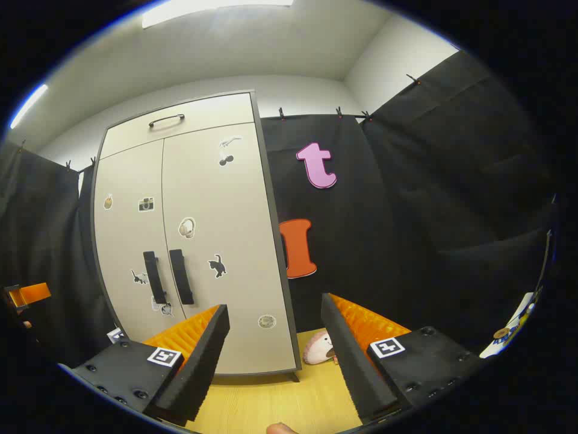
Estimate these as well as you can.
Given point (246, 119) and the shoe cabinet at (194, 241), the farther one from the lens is point (246, 119).
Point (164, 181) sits 17 inches from the camera.
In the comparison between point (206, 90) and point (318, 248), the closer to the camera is point (318, 248).
